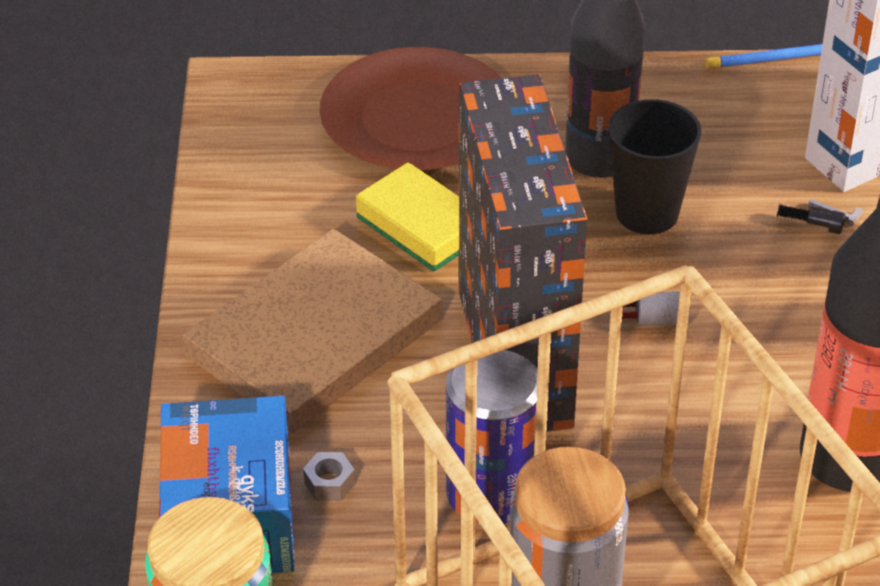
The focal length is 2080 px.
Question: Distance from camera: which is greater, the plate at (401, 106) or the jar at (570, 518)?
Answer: plate

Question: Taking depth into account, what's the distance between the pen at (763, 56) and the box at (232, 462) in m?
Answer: 0.69

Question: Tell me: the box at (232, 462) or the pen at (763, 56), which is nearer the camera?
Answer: box

